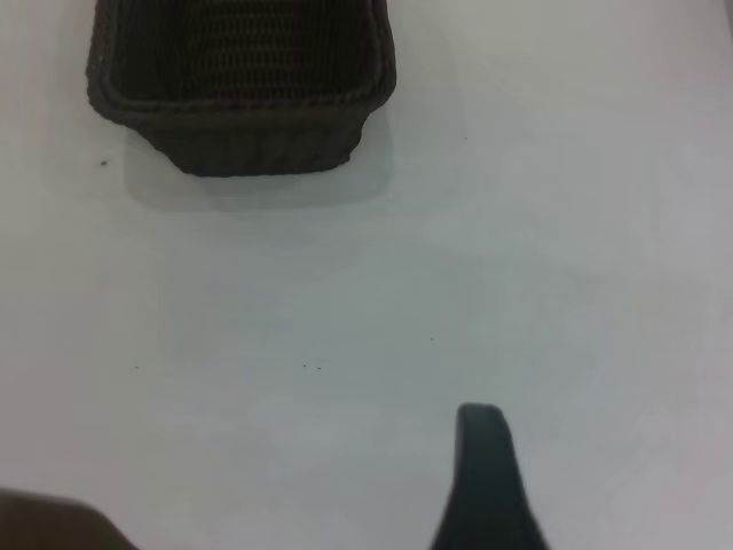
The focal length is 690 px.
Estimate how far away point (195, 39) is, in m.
0.590
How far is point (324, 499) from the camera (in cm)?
41.4
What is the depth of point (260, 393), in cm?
44.5
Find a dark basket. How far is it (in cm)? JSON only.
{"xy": [237, 86], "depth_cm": 56.8}
